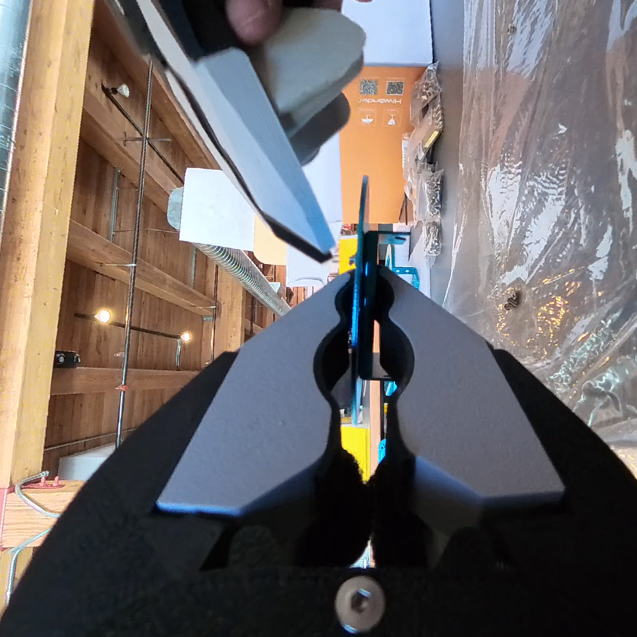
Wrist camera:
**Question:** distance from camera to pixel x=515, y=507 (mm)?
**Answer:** 61

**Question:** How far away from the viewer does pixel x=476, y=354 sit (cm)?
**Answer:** 9.1

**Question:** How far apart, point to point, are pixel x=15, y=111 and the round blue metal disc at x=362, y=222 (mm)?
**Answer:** 3358

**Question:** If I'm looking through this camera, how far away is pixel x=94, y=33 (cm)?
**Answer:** 458.0

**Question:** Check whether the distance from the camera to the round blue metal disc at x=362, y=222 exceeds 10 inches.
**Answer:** No.

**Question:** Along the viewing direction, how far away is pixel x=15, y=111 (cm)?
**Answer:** 272.3

